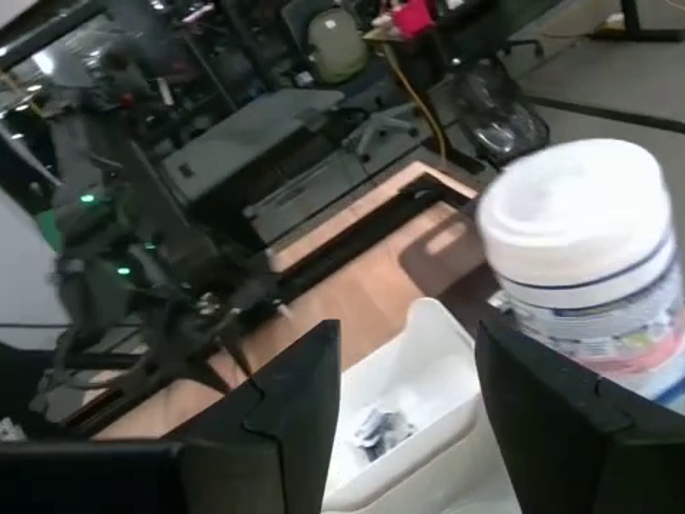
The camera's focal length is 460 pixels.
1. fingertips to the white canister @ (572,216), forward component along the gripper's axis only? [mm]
143
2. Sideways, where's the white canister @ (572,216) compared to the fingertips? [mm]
right: 97
